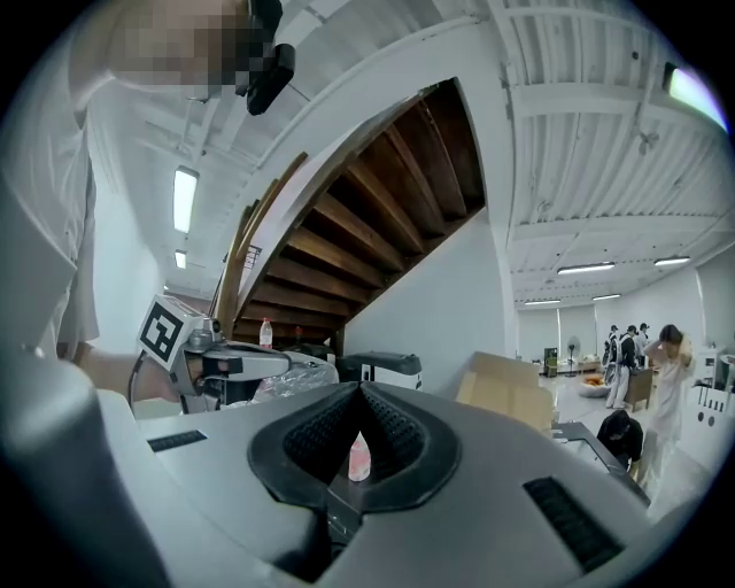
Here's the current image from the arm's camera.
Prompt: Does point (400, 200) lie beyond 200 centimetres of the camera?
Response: Nope.

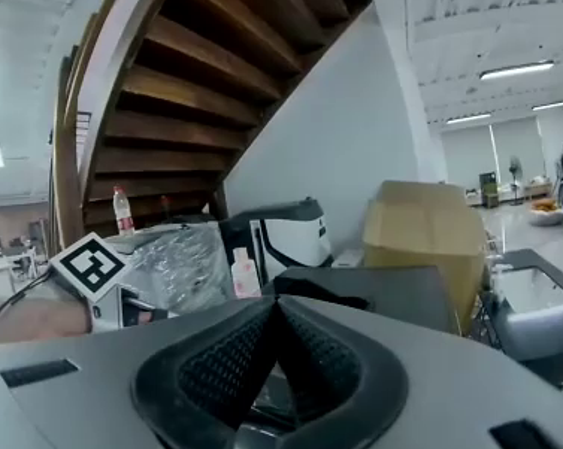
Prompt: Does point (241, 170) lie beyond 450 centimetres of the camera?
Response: Nope.

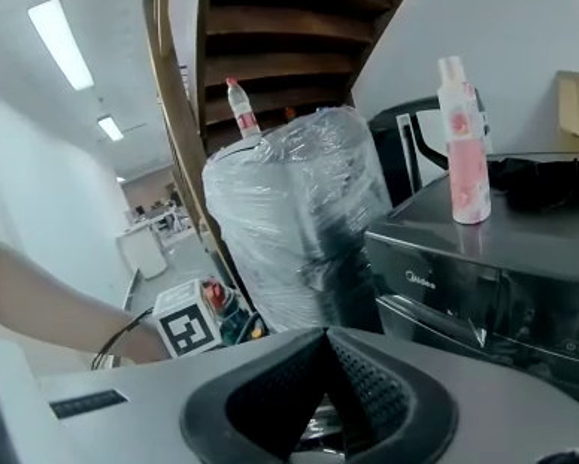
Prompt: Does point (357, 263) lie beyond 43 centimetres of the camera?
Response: Yep.

